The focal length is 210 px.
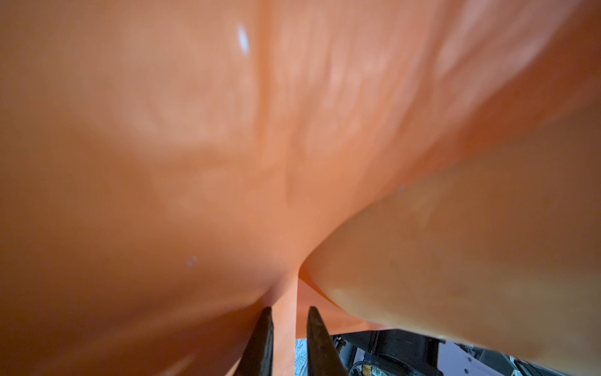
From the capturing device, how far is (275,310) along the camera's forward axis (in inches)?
4.37

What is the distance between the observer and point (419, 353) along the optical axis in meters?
0.296

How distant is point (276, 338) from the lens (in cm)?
11.4

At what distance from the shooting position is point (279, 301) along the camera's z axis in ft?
0.372

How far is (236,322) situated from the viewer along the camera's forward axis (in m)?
0.090

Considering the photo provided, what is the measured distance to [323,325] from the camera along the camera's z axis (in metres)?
0.080

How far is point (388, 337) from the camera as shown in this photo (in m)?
0.315

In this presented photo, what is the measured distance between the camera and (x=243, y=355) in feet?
0.218

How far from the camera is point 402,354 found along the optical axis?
11.76 inches
